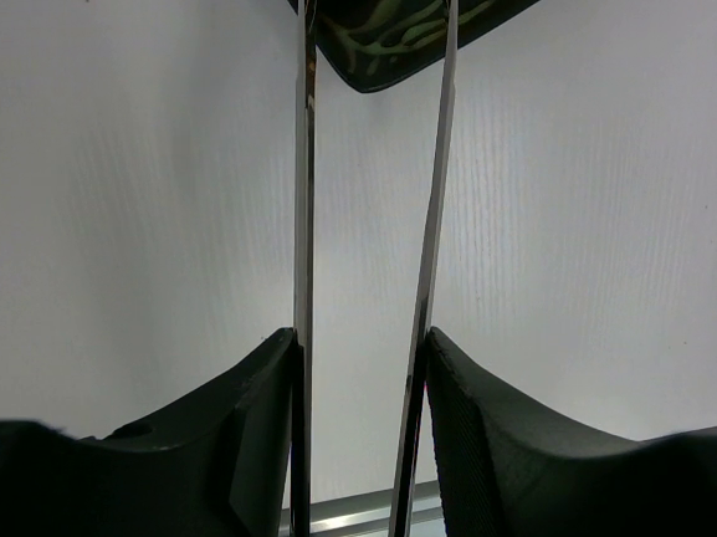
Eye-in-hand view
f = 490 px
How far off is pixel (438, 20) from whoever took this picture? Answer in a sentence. It's 22.8 cm away.
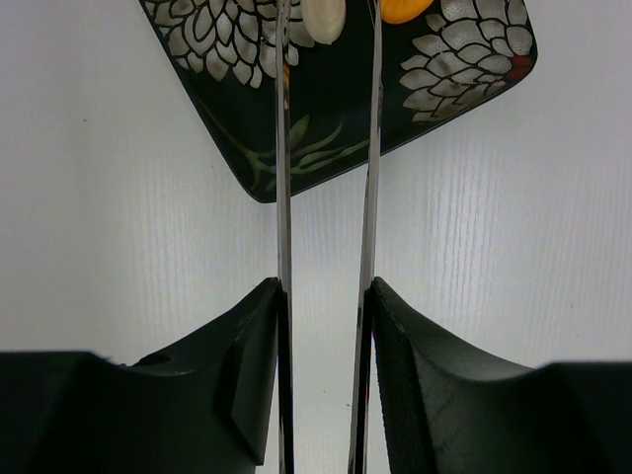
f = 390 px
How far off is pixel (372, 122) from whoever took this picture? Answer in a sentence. It's 23.5 cm away.
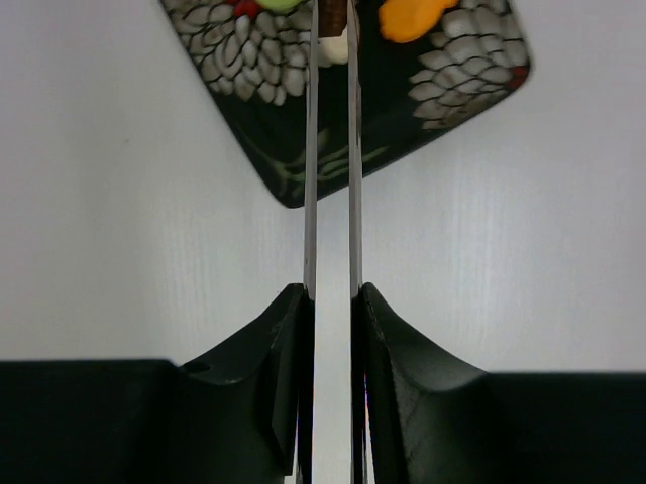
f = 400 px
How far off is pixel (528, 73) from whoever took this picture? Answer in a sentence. It's 24.5 cm away.
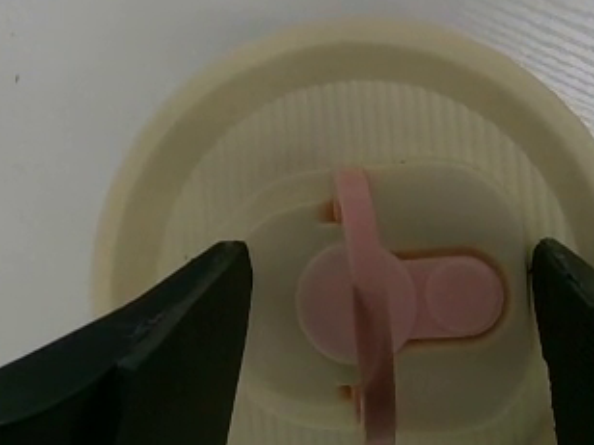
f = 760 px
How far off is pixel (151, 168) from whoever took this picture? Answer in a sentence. It's 15.8 cm away.
